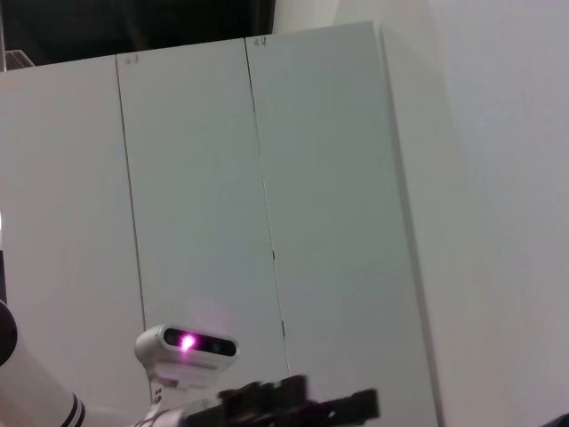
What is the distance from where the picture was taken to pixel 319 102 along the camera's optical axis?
1.50m

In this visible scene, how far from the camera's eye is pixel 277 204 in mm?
1449

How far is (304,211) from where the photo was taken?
144.4 cm

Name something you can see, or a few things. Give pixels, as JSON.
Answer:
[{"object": "pink light", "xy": [187, 345]}]

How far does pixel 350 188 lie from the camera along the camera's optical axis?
144.9 cm

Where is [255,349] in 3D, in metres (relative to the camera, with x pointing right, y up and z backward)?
(-0.089, -0.342, -1.381)

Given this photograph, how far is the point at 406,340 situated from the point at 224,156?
0.68m

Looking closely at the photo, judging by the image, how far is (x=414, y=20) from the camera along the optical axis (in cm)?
119.8

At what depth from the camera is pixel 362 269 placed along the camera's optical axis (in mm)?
1411

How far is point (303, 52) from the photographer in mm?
1532

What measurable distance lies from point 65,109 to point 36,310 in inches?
21.36

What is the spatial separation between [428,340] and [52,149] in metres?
1.11

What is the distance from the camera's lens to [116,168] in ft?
4.80

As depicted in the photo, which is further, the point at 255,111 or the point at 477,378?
the point at 255,111

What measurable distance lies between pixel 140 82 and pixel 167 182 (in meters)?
0.30

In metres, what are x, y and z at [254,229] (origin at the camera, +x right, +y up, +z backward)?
(-0.096, -0.036, -1.439)

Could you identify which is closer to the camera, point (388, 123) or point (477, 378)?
point (477, 378)
